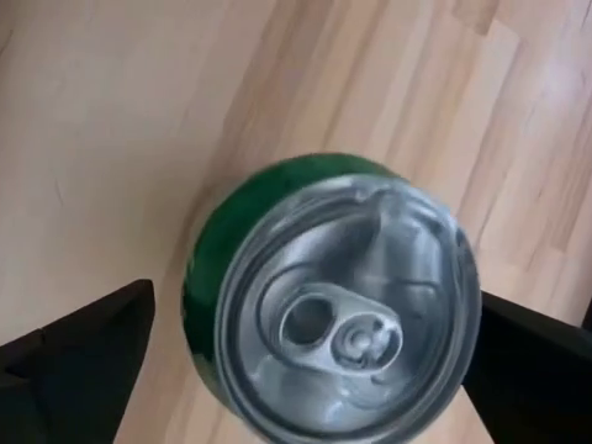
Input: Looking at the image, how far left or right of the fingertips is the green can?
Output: right: 0.3 cm
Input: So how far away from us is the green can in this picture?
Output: 7.5 cm
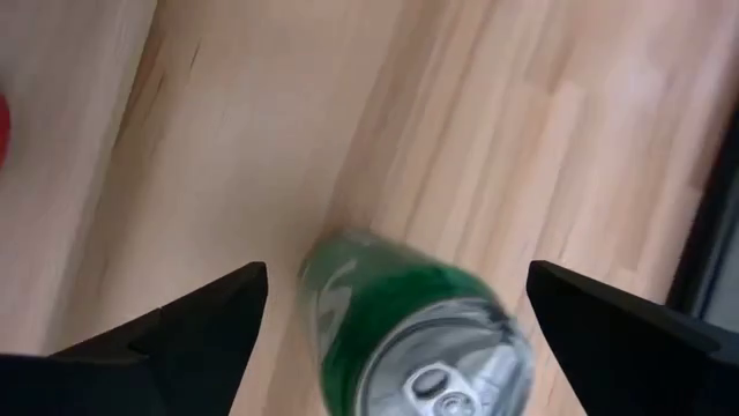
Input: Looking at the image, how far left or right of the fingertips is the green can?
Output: right: 0.4 cm
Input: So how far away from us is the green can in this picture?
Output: 9.7 cm
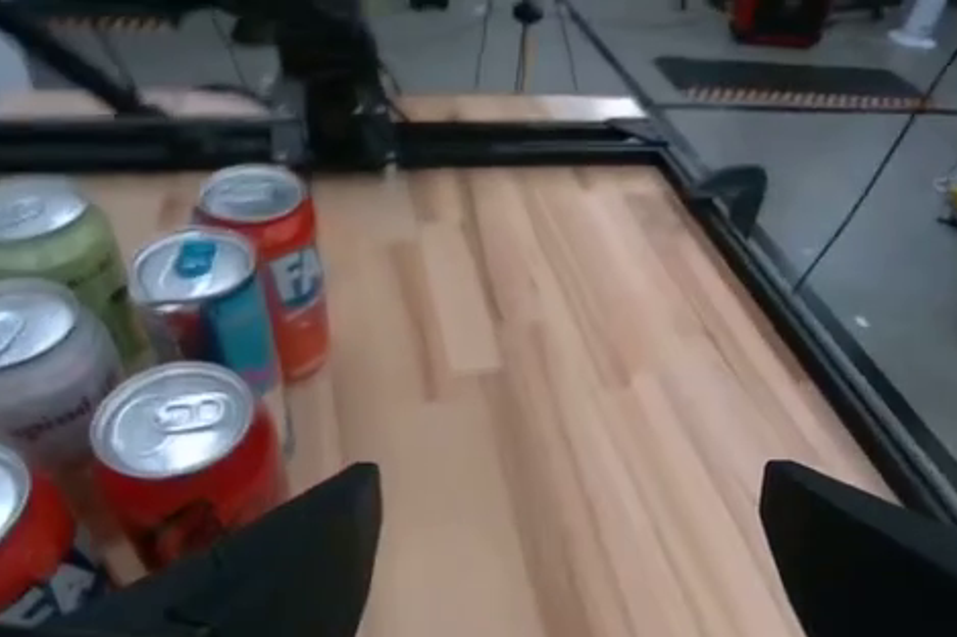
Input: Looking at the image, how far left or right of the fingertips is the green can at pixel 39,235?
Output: left: 23.5 cm
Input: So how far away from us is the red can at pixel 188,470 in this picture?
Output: 22.3 cm
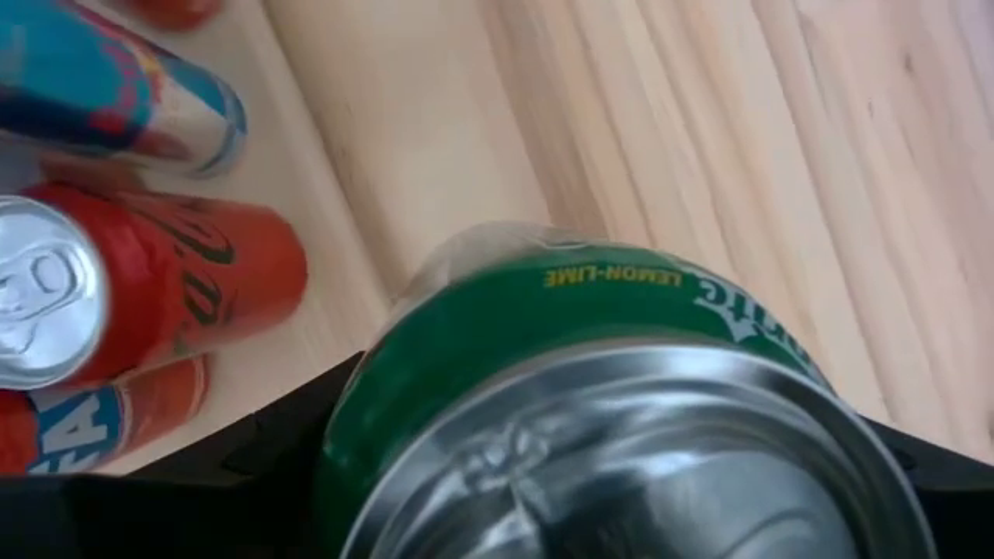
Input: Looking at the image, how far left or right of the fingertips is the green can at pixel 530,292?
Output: left: 0.6 cm
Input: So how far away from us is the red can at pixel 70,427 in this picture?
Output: 17.1 cm
